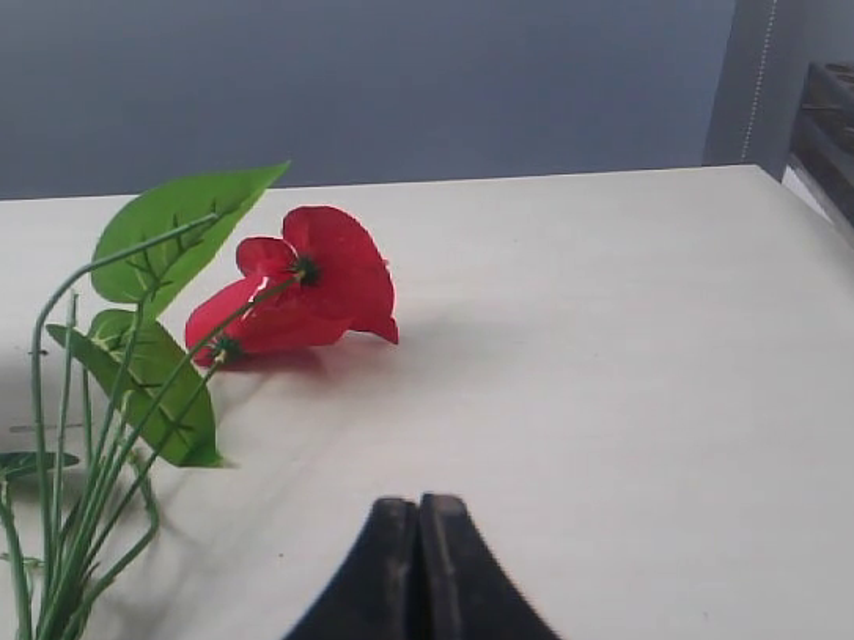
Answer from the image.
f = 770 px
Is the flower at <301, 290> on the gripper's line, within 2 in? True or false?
False
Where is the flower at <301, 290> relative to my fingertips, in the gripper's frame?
Left 2.4 in, down 1.8 in, forward 11.8 in
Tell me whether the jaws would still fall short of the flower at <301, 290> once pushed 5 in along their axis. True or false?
True
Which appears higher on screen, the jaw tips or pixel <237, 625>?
The jaw tips
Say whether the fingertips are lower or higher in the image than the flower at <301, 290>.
Lower
